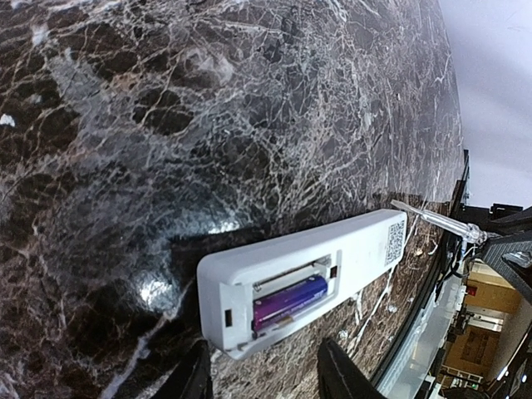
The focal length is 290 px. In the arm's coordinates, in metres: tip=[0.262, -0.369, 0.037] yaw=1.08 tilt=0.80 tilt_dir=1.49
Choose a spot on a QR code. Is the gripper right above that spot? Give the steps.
QR code: pixel (396, 230)
Spot straight below the gripper: (261, 349)
Error right in the image ≈ 0.110 m
Error up in the image ≈ 0.025 m
Image right, in the arm's axes = (cos(yaw), sin(yaw)) = (cos(1.08), sin(1.08)) = (0.471, 0.882)
Image up, in the arm's axes = (-sin(yaw), cos(yaw)) = (-0.882, 0.471)
Move = error right × image right + error up × image up = 0.110 × (0.471, 0.882) + 0.025 × (-0.882, 0.471) = (0.030, 0.109) m
Target = tip + move = (0.262, -0.369) + (0.030, 0.109) = (0.292, -0.260) m
Distance to move = √(0.030² + 0.109²) = 0.113 m
Lined up (within 0.02 m)? 0.113 ≥ 0.02, so no
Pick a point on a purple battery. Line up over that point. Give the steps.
Purple battery: pixel (281, 303)
Spot straight below the gripper: (261, 349)
Error right in the image ≈ 0.010 m
Error up in the image ≈ 0.015 m
Image right, in the arm's axes = (cos(yaw), sin(yaw)) = (cos(1.08), sin(1.08)) = (0.471, 0.882)
Image up, in the arm's axes = (-sin(yaw), cos(yaw)) = (-0.882, 0.471)
Move = error right × image right + error up × image up = 0.010 × (0.471, 0.882) + 0.015 × (-0.882, 0.471) = (-0.009, 0.016) m
Target = tip + move = (0.262, -0.369) + (-0.009, 0.016) = (0.253, -0.353) m
Distance to move = √((-0.009)² + 0.016²) = 0.018 m
Lined up before moving (within 0.02 m)? 0.018 < 0.02, so yes
